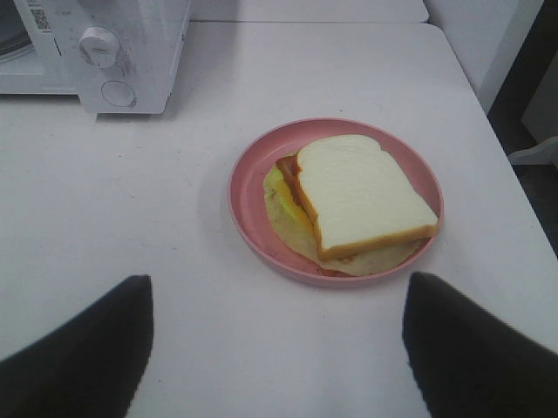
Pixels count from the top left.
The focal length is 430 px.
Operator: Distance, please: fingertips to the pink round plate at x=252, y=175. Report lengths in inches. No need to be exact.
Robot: My estimate: 14 inches.
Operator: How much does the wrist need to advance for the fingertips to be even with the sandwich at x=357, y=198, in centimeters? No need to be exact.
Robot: 26 centimeters from the fingertips.
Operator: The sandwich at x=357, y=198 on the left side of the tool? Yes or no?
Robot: no
